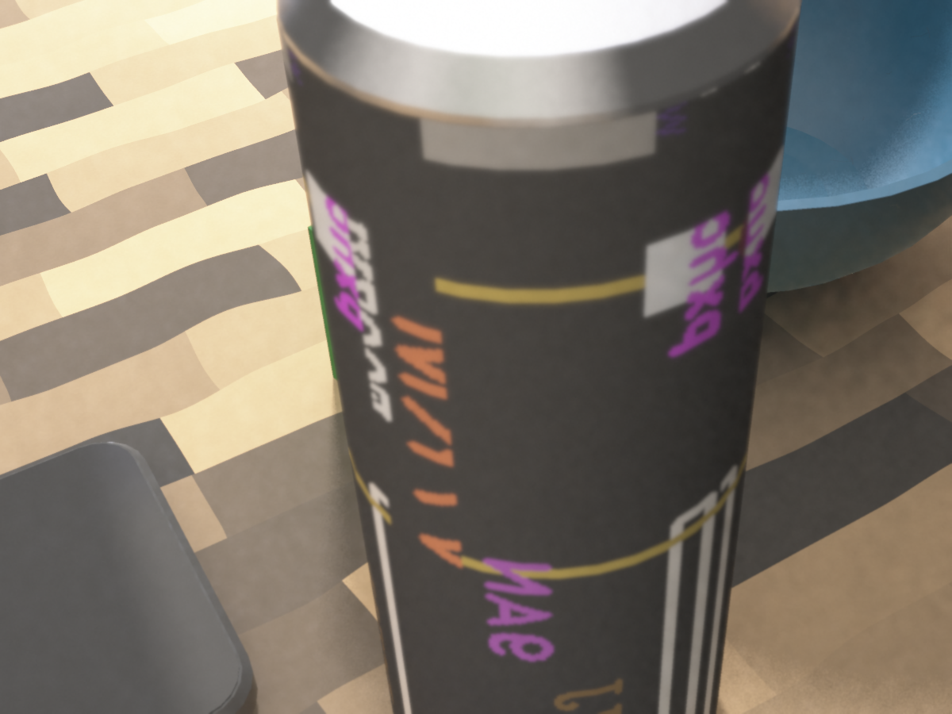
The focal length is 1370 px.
Work out how far point (544, 122) is from the camera's viewpoint.
Answer: about 121 mm
What distance is point (865, 364) from the camera at?
Answer: about 282 mm
Which one is closer to the lens, point (299, 193) or point (44, 59), in this image?
Answer: point (299, 193)
How far do you reckon point (616, 52) is from point (44, 59)?
Answer: about 307 mm
In this picture, how far from the camera is point (616, 52)?
Answer: about 121 mm
From the camera's point of view, is point (723, 680) more than 90 mm away?
Answer: yes
What is the distance between the camera and point (751, 68)?
Answer: about 126 mm
